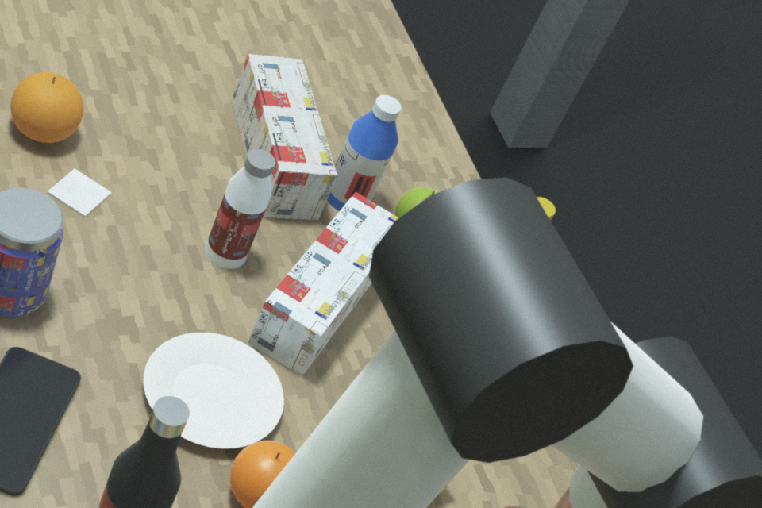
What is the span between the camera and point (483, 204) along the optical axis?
801mm

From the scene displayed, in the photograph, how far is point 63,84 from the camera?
5.518 ft

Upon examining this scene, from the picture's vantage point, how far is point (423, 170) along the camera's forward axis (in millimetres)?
1901

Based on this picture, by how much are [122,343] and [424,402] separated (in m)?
0.801

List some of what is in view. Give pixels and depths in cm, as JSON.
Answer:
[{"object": "plate", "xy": [217, 388], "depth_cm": 155.4}]

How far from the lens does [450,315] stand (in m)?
0.775

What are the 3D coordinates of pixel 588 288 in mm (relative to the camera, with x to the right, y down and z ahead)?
(109, 18, 796)

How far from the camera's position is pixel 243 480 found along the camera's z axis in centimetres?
143.4

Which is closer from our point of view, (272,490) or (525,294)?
(525,294)

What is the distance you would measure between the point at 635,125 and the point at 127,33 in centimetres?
187.5

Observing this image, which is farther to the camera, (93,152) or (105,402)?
(93,152)

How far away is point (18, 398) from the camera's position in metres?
1.460

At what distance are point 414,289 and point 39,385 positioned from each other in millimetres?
776

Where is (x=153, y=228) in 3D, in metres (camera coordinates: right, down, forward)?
(-0.253, -0.028, 1.681)

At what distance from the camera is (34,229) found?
146.8 cm

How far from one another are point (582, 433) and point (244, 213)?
31.59 inches

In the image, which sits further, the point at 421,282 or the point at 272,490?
the point at 272,490

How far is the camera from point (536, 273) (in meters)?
0.777
